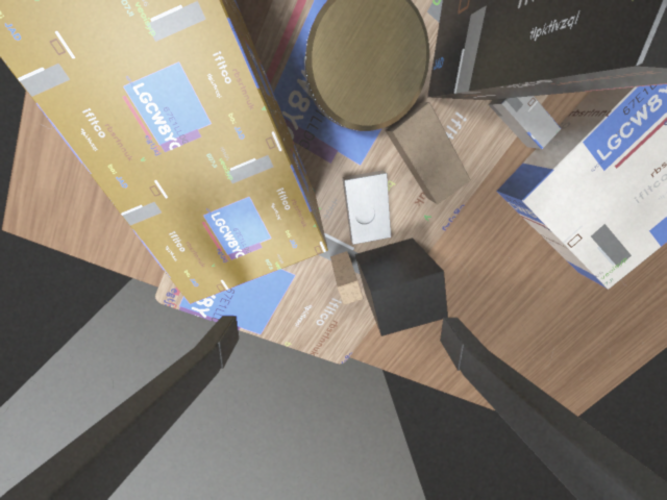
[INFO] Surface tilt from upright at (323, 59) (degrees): 90
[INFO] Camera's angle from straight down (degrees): 26
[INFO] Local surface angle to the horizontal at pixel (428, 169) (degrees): 0
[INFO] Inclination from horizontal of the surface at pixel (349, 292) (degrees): 0
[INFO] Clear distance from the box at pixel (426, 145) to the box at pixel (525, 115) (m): 0.05
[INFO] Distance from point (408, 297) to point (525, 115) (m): 0.18
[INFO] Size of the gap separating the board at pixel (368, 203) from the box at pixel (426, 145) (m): 0.02
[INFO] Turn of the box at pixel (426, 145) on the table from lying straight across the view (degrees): 52
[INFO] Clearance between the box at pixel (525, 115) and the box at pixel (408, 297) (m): 0.13
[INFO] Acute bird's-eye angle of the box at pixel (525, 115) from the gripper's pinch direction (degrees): 36
